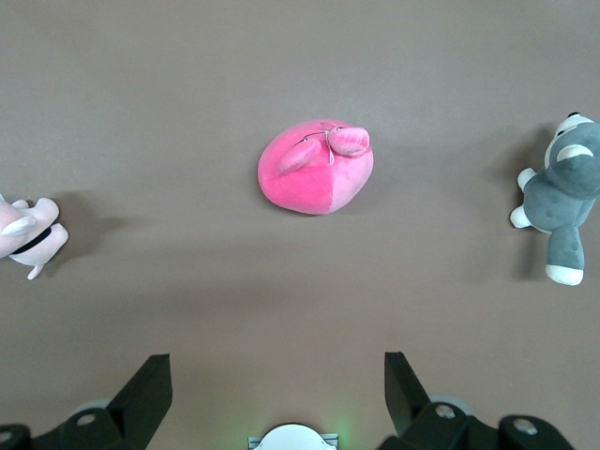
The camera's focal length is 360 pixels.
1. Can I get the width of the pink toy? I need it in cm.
19.0 centimeters
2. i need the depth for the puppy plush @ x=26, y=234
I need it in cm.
58.0 centimeters
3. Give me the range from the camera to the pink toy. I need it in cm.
55.1 centimeters
